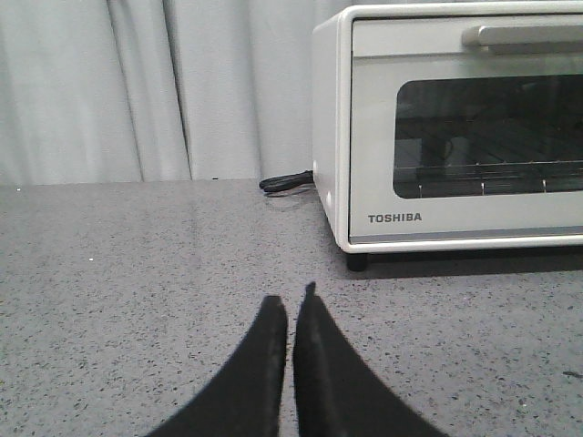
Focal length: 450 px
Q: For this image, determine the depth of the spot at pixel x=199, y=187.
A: 63 cm
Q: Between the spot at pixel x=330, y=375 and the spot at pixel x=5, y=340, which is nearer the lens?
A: the spot at pixel x=330, y=375
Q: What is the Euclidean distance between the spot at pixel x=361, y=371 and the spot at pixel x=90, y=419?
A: 21 cm
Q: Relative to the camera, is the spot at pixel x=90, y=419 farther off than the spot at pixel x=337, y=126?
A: nope
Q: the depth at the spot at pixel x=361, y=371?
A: 8 cm
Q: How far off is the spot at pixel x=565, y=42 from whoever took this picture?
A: 29 cm
